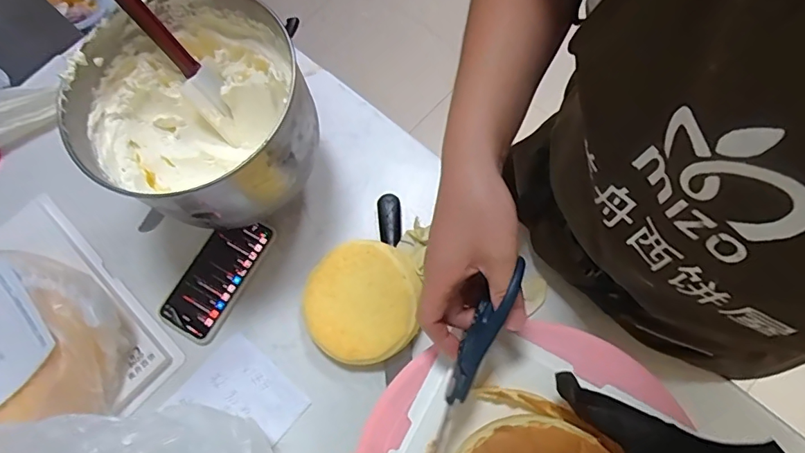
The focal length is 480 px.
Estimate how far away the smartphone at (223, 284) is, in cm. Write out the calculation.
Edge pixels: (259, 222), (187, 338)
True span across the line of sight ≈ 17.1 cm
Span in the image = sqrt((259 - 187)^2 + (338 - 222)^2) = 137 px
Depth = focal length * true span / span in the image = 480 * 17.1 / 137 = 59.9 cm
